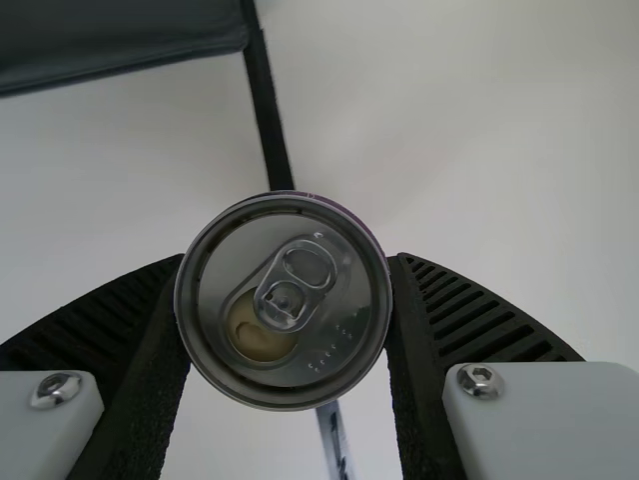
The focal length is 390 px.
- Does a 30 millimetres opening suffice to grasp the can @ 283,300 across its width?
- Nope.
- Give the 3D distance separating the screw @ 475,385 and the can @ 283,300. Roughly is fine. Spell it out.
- Forty-seven millimetres.
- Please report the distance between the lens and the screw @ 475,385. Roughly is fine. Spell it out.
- Sixty-three millimetres.
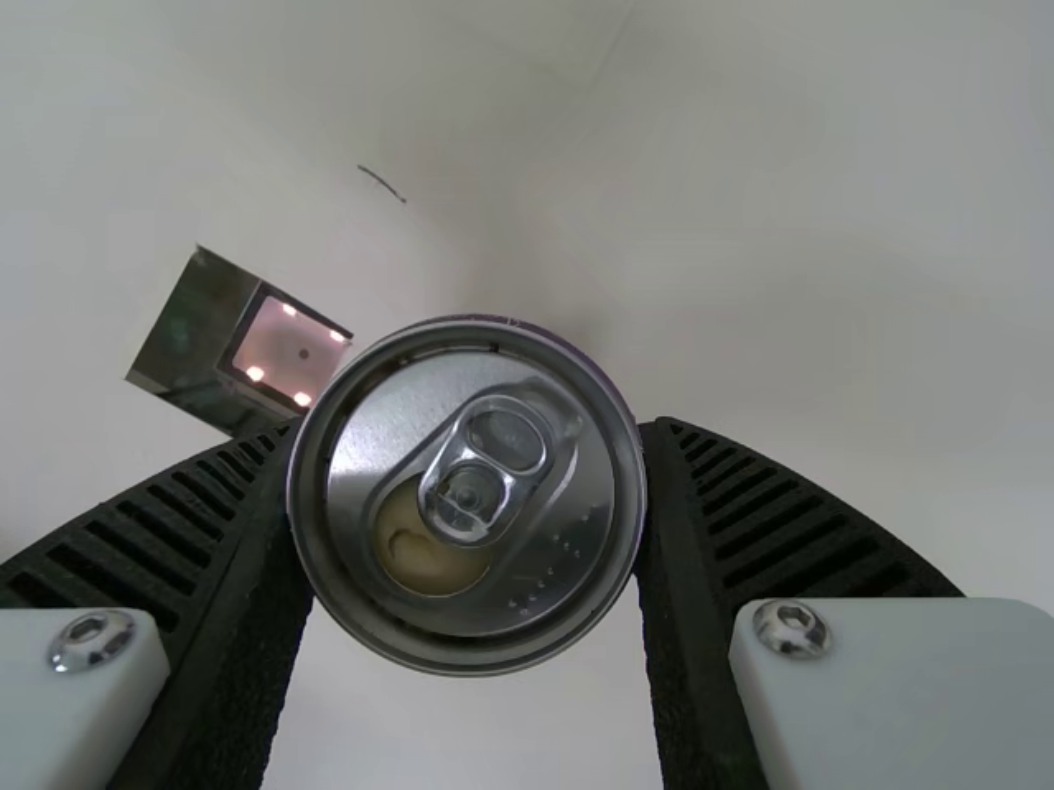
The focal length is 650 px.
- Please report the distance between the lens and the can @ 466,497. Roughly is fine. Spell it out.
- Ninety-four millimetres.
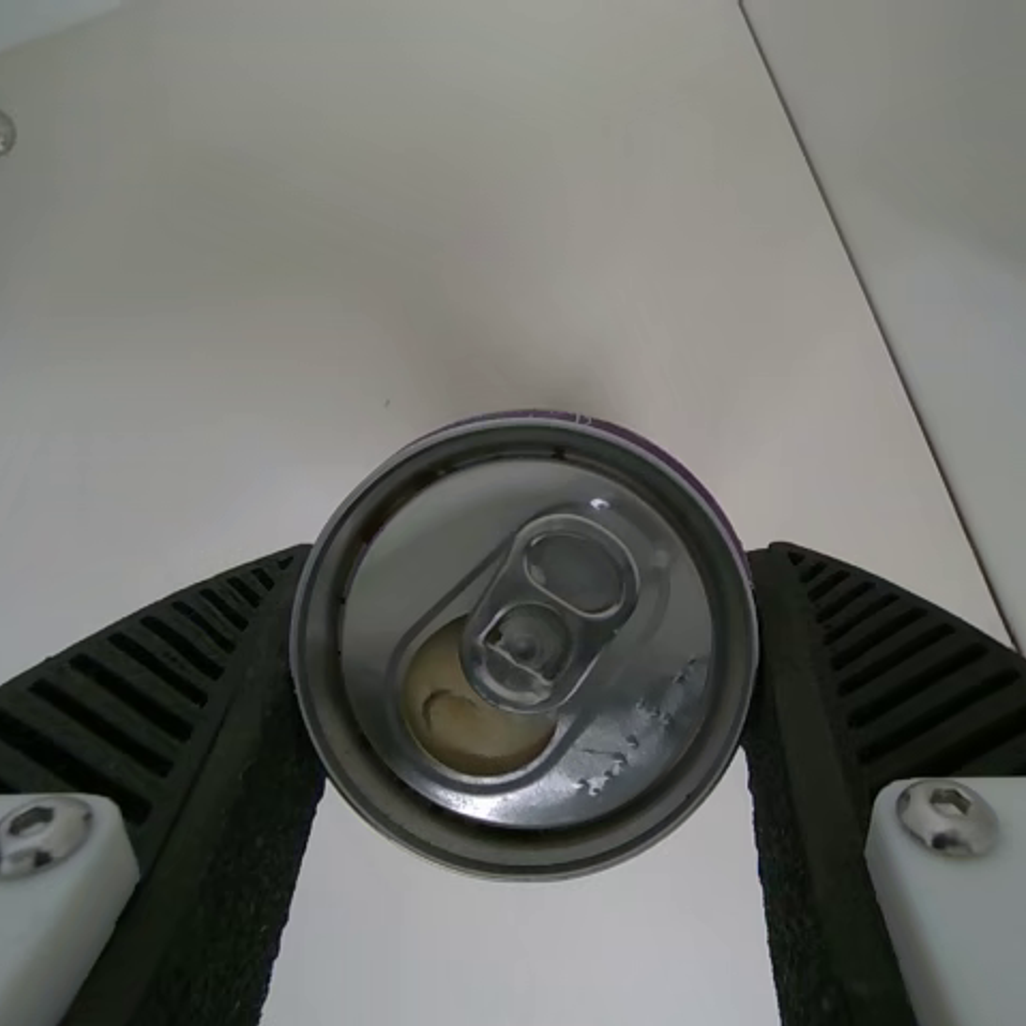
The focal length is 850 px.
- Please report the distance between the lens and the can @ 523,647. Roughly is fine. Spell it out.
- Ninety-four millimetres.
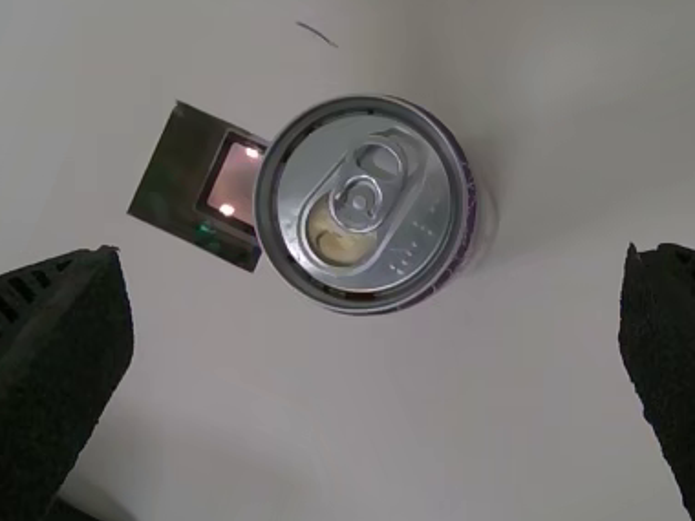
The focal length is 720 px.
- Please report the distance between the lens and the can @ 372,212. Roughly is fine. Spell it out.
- One hundred eighty-two millimetres.
